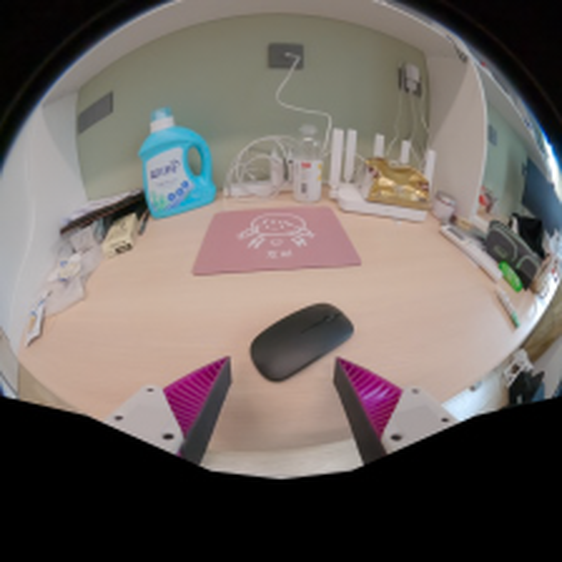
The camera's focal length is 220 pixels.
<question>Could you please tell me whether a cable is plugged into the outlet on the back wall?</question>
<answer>Yes, a white cable is.</answer>
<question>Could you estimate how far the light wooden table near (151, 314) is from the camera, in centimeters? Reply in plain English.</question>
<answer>Somewhere near 25.5 centimeters.</answer>
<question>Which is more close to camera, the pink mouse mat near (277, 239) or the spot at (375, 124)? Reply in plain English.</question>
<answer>That's the pink mouse mat near (277, 239).</answer>
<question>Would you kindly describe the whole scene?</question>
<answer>A gripper with magenta ridged pads reaches over a light wooden desk, where a black mouse lies in front of a pink mat with a white cartoon drawing. Along the back are a blue detergent bottle, a clear bottle, white cables, a white router-like device with upright antennas and a gold packet. Assorted small items sit along the left and right sides, and the wall behind is pale green.</answer>
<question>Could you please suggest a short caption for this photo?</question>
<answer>Robot gripper facing a cluttered desk</answer>
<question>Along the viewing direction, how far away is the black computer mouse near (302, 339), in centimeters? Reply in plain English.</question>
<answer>20.7 centimeters.</answer>
